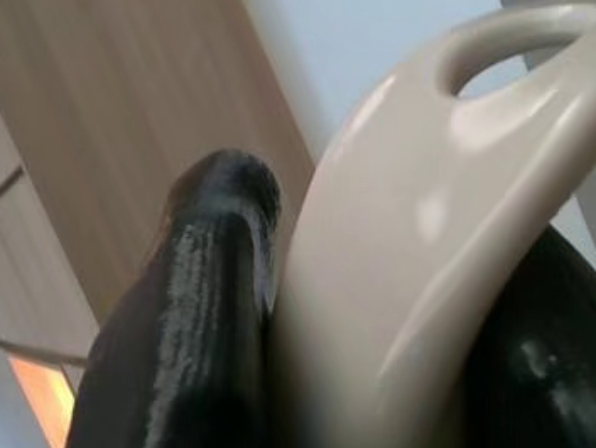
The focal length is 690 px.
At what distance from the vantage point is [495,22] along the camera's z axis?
0.074 meters

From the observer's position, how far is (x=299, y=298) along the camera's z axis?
6.5 centimetres

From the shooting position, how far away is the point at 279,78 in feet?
3.597

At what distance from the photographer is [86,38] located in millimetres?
932

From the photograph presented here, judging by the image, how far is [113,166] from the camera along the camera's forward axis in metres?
0.939

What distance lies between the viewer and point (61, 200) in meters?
0.904

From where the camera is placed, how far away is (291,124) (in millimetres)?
1093

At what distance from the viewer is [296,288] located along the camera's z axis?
65 mm

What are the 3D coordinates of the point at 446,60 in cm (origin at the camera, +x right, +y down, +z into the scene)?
(1.5, -1.7, 7.0)

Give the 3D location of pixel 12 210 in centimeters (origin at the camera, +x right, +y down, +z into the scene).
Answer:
(-44.7, -2.2, 104.3)

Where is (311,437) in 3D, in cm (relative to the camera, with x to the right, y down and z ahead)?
(0.1, 1.9, 6.1)

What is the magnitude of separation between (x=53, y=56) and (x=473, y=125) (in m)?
0.943

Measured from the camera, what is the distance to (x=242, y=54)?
3.474ft
